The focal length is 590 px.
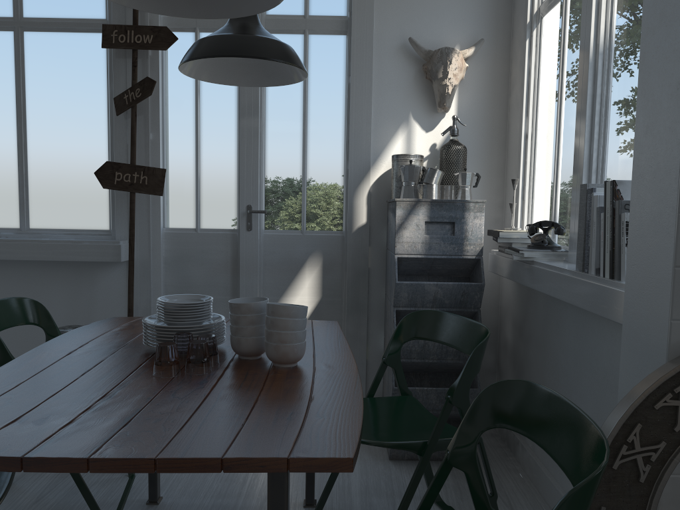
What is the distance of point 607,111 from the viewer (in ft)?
8.43

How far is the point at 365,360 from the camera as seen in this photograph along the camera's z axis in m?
4.02

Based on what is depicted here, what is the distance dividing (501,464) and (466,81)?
2.41 metres

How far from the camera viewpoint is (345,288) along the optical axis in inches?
158

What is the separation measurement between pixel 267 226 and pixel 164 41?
1.34 m

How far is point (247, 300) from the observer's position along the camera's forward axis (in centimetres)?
216

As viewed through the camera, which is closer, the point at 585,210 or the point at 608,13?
the point at 585,210

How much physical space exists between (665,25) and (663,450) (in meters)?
1.19

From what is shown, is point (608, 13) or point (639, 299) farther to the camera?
point (608, 13)

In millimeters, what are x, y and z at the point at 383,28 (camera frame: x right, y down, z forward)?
(283, -1547, 3835)

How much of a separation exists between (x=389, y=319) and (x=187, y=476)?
1.44 m

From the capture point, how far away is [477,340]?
7.98ft

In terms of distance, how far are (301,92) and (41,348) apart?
2457 mm

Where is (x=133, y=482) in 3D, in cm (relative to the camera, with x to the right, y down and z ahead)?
(-109, 114, 310)

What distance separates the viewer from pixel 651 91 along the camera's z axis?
175 centimetres

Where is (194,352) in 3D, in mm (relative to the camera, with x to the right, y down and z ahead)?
(-3825, 2272, 15450)

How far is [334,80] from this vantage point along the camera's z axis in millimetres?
3926

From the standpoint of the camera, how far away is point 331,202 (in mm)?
3999

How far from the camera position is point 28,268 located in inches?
157

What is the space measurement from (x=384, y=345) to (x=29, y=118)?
2.82m

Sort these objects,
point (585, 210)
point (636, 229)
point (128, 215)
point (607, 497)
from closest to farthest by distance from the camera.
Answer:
1. point (607, 497)
2. point (636, 229)
3. point (585, 210)
4. point (128, 215)

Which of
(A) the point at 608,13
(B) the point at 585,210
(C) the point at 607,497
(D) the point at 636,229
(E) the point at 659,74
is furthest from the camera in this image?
(A) the point at 608,13

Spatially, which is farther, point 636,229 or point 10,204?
point 10,204
